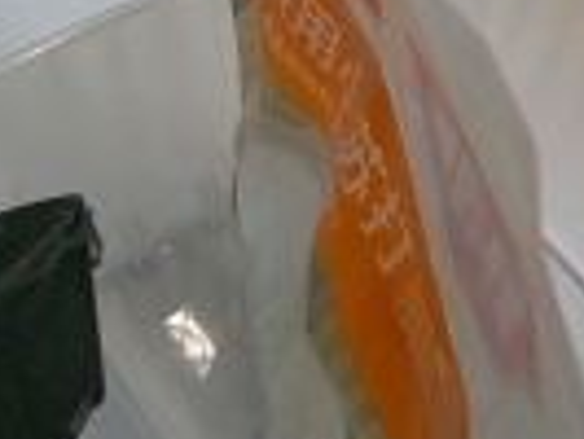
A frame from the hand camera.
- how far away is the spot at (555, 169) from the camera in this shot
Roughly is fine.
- 27 cm.
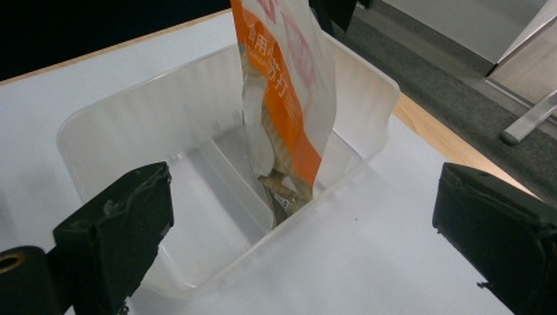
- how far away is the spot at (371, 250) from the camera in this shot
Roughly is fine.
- 25 cm.
